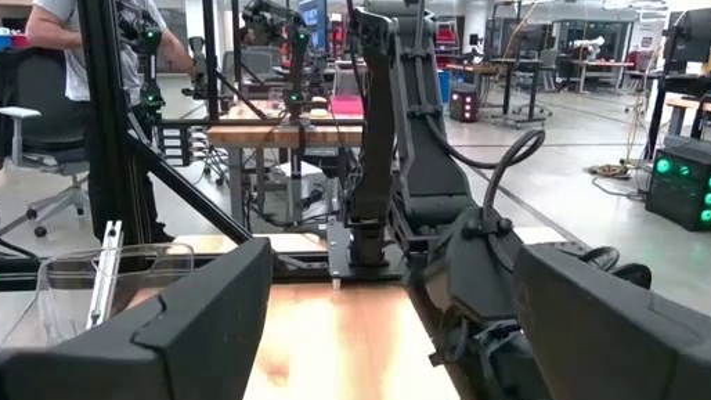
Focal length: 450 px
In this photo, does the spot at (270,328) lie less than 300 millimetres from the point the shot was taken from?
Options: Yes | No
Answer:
No
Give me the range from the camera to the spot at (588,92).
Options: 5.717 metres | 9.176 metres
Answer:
5.717 metres
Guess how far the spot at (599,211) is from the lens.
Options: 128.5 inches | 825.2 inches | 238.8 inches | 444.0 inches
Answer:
128.5 inches
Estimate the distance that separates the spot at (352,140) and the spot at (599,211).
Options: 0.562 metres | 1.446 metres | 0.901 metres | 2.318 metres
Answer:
2.318 metres
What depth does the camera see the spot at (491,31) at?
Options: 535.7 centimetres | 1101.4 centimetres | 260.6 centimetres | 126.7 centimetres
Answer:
535.7 centimetres
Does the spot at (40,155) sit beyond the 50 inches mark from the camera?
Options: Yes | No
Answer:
Yes
